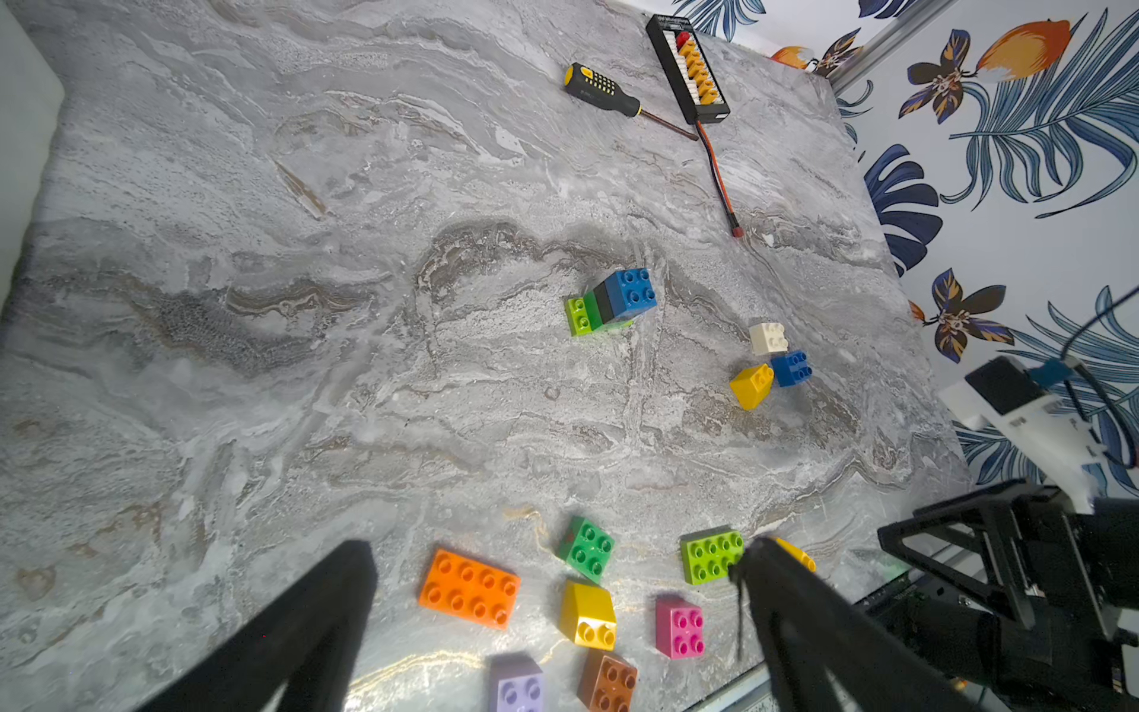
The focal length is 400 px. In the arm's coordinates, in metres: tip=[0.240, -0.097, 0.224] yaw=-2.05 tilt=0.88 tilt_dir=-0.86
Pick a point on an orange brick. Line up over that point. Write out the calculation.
Orange brick: pixel (607, 686)
Going straight down, the gripper lands at: (433, 509)
Error right in the picture: about 0.128 m
Error up in the picture: about -0.112 m
Picture right, in the arm's axes = (cos(yaw), sin(yaw)) = (cos(-2.05), sin(-2.05)) = (-0.461, -0.887)
Picture up, in the arm's axes = (-sin(yaw), cos(yaw)) = (0.887, -0.461)
Move = error right * picture right + error up * picture up = 0.128 * (-0.461, -0.887) + (-0.112) * (0.887, -0.461) = (-0.158, -0.062) m
Target = tip + move = (0.240, -0.097) + (-0.158, -0.062) = (0.082, -0.159) m
Length of the move = sqrt((-0.158)^2 + (-0.062)^2) = 0.170 m
Lined up before moving (within 0.02 m)? 0.170 >= 0.02, so no
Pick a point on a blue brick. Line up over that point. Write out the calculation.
Blue brick: pixel (630, 292)
Going straight down, the gripper lands at: (433, 509)
Error right in the picture: about 0.126 m
Error up in the picture: about 0.151 m
Picture right, in the arm's axes = (cos(yaw), sin(yaw)) = (cos(-2.05), sin(-2.05)) = (-0.461, -0.887)
Picture up, in the arm's axes = (-sin(yaw), cos(yaw)) = (0.887, -0.461)
Move = error right * picture right + error up * picture up = 0.126 * (-0.461, -0.887) + 0.151 * (0.887, -0.461) = (0.076, -0.181) m
Target = tip + move = (0.240, -0.097) + (0.076, -0.181) = (0.316, -0.278) m
Length of the move = sqrt(0.076^2 + (-0.181)^2) = 0.196 m
Lined up before moving (within 0.02 m)? 0.196 >= 0.02, so no
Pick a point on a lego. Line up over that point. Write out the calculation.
Lego: pixel (472, 591)
Going straight down, the gripper lands at: (433, 509)
Error right in the picture: about 0.029 m
Error up in the picture: about -0.049 m
Picture right, in the arm's axes = (cos(yaw), sin(yaw)) = (cos(-2.05), sin(-2.05)) = (-0.461, -0.887)
Picture up, in the arm's axes = (-sin(yaw), cos(yaw)) = (0.887, -0.461)
Move = error right * picture right + error up * picture up = 0.029 * (-0.461, -0.887) + (-0.049) * (0.887, -0.461) = (-0.057, -0.003) m
Target = tip + move = (0.240, -0.097) + (-0.057, -0.003) = (0.183, -0.100) m
Length of the move = sqrt((-0.057)^2 + (-0.003)^2) = 0.057 m
Lined up before moving (within 0.02 m)? 0.057 >= 0.02, so no
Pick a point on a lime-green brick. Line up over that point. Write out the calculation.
Lime-green brick: pixel (713, 552)
Going straight down, the gripper lands at: (433, 509)
Error right in the picture: about 0.241 m
Error up in the picture: about -0.038 m
Picture right, in the arm's axes = (cos(yaw), sin(yaw)) = (cos(-2.05), sin(-2.05)) = (-0.461, -0.887)
Picture up, in the arm's axes = (-sin(yaw), cos(yaw)) = (0.887, -0.461)
Move = error right * picture right + error up * picture up = 0.241 * (-0.461, -0.887) + (-0.038) * (0.887, -0.461) = (-0.145, -0.196) m
Target = tip + move = (0.240, -0.097) + (-0.145, -0.196) = (0.095, -0.293) m
Length of the move = sqrt((-0.145)^2 + (-0.196)^2) = 0.244 m
Lined up before moving (within 0.02 m)? 0.244 >= 0.02, so no
